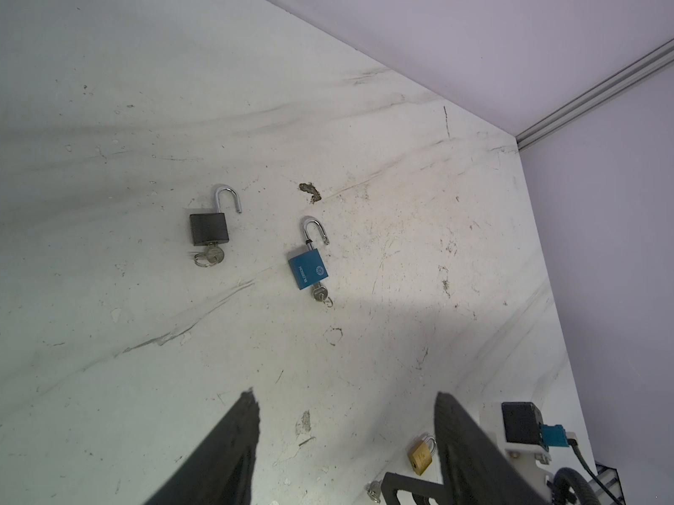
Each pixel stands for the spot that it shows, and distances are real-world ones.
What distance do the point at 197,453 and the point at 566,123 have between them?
0.903 m

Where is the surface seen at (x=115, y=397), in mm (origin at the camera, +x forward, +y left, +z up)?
(233, 172, -106)

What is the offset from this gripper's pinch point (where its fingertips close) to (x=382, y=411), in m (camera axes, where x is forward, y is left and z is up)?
(0.244, -0.051, -0.127)

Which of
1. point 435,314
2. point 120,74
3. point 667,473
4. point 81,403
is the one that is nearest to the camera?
point 81,403

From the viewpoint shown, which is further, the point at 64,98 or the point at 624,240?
the point at 624,240

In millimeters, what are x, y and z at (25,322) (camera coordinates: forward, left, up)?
(220, 227, -48)

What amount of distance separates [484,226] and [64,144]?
600mm

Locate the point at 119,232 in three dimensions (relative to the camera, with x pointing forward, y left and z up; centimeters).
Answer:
(26.1, 19.1, 1.7)

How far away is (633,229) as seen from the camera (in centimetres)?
54.8

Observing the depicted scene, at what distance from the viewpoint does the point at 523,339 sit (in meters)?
0.512

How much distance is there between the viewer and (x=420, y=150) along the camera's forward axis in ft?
1.648

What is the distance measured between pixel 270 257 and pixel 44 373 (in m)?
0.189

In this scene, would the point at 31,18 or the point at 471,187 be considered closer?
the point at 31,18

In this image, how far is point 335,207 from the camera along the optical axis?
38.1cm

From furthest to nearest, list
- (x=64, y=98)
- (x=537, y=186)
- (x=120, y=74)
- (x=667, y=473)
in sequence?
1. (x=537, y=186)
2. (x=667, y=473)
3. (x=120, y=74)
4. (x=64, y=98)

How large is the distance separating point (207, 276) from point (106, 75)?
0.208 metres

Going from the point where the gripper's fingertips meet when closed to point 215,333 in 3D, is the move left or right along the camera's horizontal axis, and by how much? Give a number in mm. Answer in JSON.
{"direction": "left", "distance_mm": 118}

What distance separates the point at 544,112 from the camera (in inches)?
26.39

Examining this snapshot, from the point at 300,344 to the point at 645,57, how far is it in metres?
0.831

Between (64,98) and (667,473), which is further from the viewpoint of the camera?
(667,473)

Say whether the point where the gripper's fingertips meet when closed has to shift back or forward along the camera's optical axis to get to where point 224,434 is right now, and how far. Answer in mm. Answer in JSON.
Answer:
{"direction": "back", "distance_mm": 18}

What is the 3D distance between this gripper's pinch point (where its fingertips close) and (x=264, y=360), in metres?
0.216

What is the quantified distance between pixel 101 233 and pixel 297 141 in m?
0.229

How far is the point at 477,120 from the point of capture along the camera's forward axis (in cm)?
63.6

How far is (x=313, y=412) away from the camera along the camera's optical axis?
0.300 metres

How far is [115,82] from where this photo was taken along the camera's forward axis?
29.0 centimetres

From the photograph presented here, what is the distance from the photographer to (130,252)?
0.858ft
